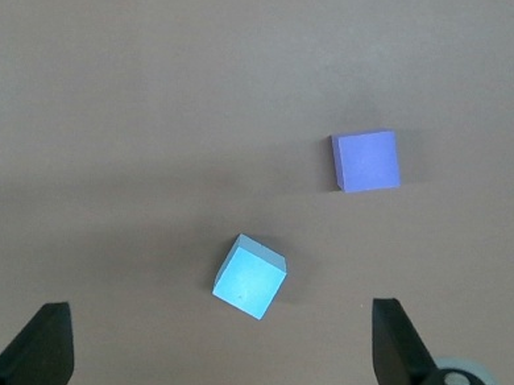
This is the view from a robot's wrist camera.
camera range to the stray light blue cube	54 centimeters
